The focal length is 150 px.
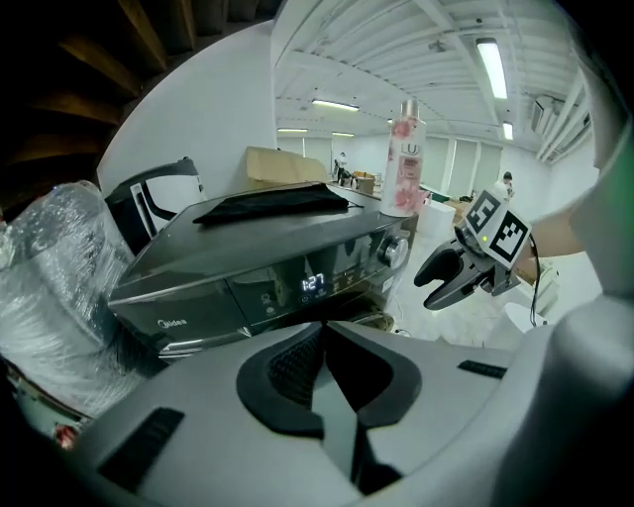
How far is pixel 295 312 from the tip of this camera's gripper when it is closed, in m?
0.128

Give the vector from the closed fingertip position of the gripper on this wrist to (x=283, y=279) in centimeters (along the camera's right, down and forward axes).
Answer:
(-5.2, -1.5, 7.7)

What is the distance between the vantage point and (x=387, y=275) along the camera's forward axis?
0.313 metres

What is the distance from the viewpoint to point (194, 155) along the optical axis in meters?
0.899

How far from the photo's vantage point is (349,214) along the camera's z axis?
289 millimetres

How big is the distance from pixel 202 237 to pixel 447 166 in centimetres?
586.5

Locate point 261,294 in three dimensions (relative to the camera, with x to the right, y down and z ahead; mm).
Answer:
(-73, 57, 181)

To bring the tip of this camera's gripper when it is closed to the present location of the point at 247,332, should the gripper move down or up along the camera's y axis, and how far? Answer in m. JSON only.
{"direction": "down", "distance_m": 0.074}

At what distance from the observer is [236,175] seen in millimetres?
1187

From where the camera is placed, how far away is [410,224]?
28.5cm

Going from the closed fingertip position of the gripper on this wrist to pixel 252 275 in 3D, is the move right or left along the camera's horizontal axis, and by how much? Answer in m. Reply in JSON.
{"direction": "left", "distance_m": 0.086}

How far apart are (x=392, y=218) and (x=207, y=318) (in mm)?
349

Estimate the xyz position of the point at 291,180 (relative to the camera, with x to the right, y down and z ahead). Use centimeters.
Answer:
(-16.0, -42.3, 85.1)

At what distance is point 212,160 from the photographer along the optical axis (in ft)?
3.307

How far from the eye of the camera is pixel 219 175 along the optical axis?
1103 millimetres

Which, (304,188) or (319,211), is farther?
(304,188)

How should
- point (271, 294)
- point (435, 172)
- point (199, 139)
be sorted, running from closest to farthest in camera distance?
point (271, 294) → point (199, 139) → point (435, 172)

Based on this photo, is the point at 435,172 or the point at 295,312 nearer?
the point at 295,312

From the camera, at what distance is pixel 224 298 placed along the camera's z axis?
0.532 feet

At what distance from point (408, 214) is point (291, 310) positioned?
28.0cm

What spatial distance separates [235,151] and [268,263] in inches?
56.59

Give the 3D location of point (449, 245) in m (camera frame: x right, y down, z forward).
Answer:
(0.247, -0.010, 0.228)

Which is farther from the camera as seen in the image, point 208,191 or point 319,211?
point 208,191

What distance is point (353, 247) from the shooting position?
22.1cm

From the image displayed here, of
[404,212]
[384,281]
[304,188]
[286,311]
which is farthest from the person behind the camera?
[304,188]

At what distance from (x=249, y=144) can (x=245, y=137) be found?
0.072 m

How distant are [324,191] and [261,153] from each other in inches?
27.36
